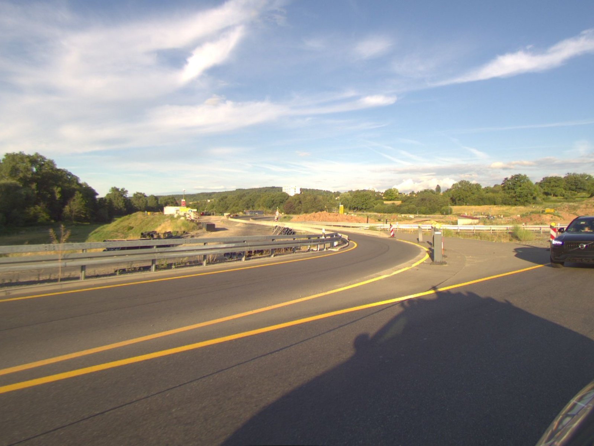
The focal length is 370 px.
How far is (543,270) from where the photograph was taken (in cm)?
1171

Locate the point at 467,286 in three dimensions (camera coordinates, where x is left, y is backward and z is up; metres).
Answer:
(-4.00, -8.77, -1.43)

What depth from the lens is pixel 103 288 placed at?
8.18 m

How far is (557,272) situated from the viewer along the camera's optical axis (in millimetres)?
11178

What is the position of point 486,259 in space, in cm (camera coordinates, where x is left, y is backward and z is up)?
(-767, -1516, -142)

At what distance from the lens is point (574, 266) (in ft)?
42.0

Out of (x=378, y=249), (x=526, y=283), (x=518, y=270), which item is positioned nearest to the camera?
(x=526, y=283)

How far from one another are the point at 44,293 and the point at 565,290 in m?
11.2

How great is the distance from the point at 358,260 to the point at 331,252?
4399mm

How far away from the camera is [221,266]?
11960 millimetres

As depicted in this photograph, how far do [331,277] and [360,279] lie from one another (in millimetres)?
812

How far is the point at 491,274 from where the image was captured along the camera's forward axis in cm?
1095

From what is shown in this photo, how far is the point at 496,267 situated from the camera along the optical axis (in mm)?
12477

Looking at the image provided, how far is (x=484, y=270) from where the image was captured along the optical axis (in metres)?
11.5

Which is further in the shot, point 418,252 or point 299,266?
point 418,252

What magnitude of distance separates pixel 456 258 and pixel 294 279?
891cm

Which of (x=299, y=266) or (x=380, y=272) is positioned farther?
(x=299, y=266)

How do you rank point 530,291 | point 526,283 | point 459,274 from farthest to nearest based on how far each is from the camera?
1. point 459,274
2. point 526,283
3. point 530,291

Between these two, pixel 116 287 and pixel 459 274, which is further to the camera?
pixel 459 274

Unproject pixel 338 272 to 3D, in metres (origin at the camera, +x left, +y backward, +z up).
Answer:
(-1.20, -10.97, -1.42)

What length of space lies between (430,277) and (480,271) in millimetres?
2820

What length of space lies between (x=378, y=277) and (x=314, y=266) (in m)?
2.88

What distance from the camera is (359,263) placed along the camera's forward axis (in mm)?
13827
